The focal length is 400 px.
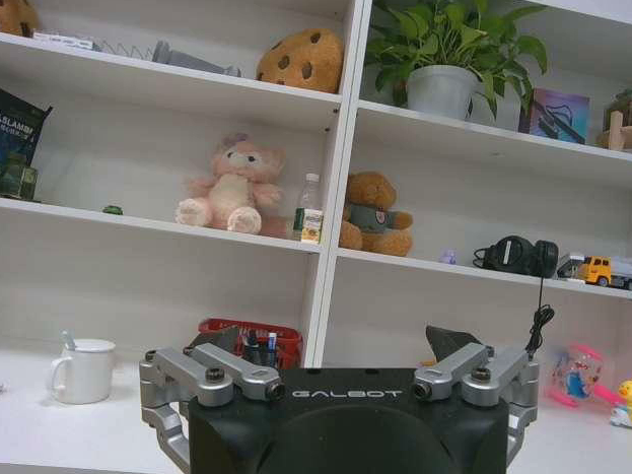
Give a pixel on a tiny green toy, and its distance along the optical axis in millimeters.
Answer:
(113, 209), 897 millimeters

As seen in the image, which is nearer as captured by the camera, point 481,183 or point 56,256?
point 56,256

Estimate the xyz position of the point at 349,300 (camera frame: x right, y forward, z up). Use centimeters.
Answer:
(9.4, 111.3, -18.0)

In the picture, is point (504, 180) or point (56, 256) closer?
point (56, 256)

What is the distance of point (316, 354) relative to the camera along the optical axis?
858 mm

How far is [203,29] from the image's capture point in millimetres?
1086

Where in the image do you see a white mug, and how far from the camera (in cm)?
[79,369], 66.7 cm

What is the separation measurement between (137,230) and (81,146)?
0.271 meters

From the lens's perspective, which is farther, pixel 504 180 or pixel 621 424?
pixel 504 180

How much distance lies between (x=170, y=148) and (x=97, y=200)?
9.31 inches

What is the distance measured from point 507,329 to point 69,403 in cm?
110.9

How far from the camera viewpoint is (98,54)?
83.3 centimetres

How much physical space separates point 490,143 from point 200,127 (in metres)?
0.763

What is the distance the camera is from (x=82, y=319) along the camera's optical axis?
102.1 cm

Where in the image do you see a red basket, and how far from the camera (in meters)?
(254, 346), 0.822 meters

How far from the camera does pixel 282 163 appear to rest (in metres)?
1.039

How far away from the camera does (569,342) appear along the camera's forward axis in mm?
1190

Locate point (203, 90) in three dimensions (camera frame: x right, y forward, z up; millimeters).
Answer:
(-261, 916, 339)

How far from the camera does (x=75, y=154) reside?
1.044 meters

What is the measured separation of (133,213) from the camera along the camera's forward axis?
41.35 inches
